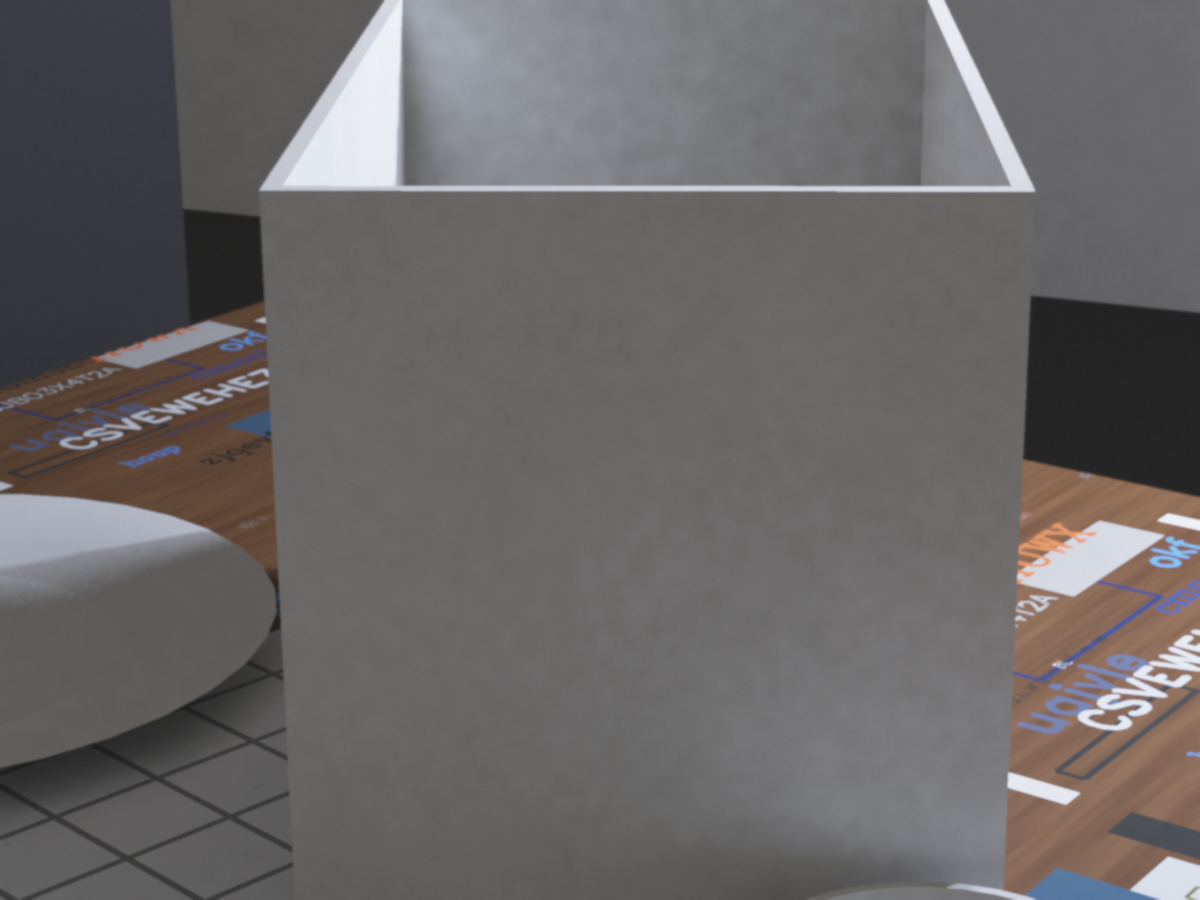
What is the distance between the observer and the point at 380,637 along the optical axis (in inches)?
29.15

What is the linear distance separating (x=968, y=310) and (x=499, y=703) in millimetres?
168

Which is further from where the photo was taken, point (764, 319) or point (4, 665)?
point (4, 665)

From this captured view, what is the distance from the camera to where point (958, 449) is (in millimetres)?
716

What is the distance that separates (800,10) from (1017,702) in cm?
25.9

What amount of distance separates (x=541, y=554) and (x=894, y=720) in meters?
0.108

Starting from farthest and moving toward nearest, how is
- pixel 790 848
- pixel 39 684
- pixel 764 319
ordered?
pixel 39 684 > pixel 790 848 > pixel 764 319

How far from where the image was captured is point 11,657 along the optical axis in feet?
3.140

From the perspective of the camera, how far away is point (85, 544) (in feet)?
3.420

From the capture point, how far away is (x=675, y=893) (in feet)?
2.503

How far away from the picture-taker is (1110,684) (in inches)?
37.00

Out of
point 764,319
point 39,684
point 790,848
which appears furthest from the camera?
point 39,684

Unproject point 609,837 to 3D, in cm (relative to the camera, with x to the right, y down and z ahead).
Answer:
(0.3, 10.9, 75.8)

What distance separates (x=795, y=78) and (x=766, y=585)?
0.306 m

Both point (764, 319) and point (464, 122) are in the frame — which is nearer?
point (764, 319)

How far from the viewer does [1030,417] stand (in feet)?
12.212

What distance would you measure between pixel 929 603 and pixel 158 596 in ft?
1.200

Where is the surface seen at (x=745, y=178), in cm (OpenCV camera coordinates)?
(5.4, -10.0, 99.5)

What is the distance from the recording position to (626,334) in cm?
70.9

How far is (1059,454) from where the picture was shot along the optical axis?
11.731 feet

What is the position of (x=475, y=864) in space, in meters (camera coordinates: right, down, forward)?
(-0.035, 0.117, 0.762)

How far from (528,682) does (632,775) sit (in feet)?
0.131
